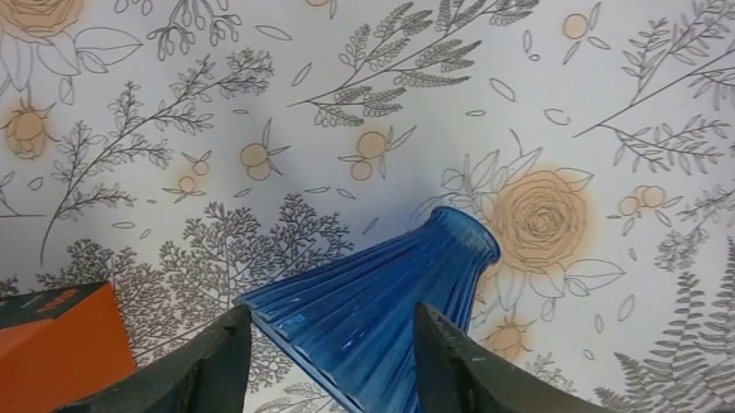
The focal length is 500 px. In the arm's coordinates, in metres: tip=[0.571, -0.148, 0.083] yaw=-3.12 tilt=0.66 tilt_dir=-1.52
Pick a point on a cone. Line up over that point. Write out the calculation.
Cone: pixel (340, 317)
Where the gripper would land: (333, 301)
Gap right in the image ≈ 0.002 m
Gap up in the image ≈ -0.005 m
Image right, in the arm's axes = (cos(yaw), sin(yaw)) = (cos(-3.12), sin(-3.12)) = (-1.000, -0.022)
Image up, in the arm's axes = (-sin(yaw), cos(yaw)) = (0.022, -1.000)
Move = gap right × image right + gap up × image up = 0.002 × (-1.000, -0.022) + (-0.005) × (0.022, -1.000) = (-0.002, 0.005) m
Goal = tip + move = (0.571, -0.148) + (-0.002, 0.005) = (0.569, -0.143) m
Length of the move = √((-0.002)² + 0.005²) = 0.005 m
Lined up to begin with (within 0.02 m)? 0.005 < 0.02, so yes
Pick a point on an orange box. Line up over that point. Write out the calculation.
Orange box: pixel (18, 358)
Where the gripper would land: (333, 301)
Gap right in the image ≈ -0.096 m
Gap up in the image ≈ -0.013 m
Image right, in the arm's axes = (cos(yaw), sin(yaw)) = (cos(-3.12), sin(-3.12)) = (-1.000, -0.022)
Image up, in the arm's axes = (-sin(yaw), cos(yaw)) = (0.022, -1.000)
Move = gap right × image right + gap up × image up = -0.096 × (-1.000, -0.022) + (-0.013) × (0.022, -1.000) = (0.096, 0.015) m
Goal = tip + move = (0.571, -0.148) + (0.096, 0.015) = (0.667, -0.133) m
Length of the move = √(0.096² + 0.015²) = 0.097 m
Lined up to begin with (within 0.02 m)? 0.097 ≥ 0.02, so no
